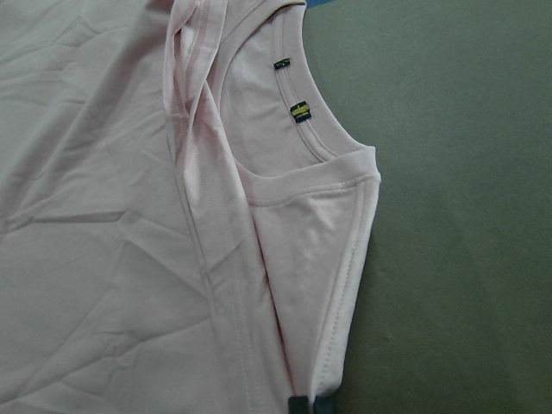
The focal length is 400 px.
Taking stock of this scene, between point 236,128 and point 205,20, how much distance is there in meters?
0.111

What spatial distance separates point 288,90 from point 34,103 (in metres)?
0.216

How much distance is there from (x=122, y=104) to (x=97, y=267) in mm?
130

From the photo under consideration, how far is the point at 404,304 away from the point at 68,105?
0.294 meters

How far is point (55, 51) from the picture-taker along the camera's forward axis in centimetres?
35.2

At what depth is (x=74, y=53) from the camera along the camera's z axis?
346 mm

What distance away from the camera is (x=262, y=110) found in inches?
11.21

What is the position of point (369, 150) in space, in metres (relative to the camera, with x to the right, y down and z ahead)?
(0.055, -0.033, 0.239)

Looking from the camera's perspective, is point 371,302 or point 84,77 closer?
point 371,302

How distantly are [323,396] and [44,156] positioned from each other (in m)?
0.270

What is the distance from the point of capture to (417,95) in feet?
0.875

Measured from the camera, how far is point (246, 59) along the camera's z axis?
1.003 feet

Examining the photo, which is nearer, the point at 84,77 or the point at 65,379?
the point at 65,379

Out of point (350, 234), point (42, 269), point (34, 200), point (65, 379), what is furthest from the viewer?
point (34, 200)

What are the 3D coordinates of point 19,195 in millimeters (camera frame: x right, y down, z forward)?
(-193, -8, 298)

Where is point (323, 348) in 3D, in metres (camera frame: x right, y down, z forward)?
(0.021, 0.065, 0.182)

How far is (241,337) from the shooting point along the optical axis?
0.224 m

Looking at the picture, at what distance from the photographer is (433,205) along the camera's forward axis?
9.33 inches

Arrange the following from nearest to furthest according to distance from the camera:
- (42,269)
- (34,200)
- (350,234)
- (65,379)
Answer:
(350,234), (65,379), (42,269), (34,200)

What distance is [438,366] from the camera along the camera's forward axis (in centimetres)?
20.5

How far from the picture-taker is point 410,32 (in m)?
0.287

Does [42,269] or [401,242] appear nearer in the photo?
[401,242]

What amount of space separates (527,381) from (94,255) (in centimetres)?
26.1
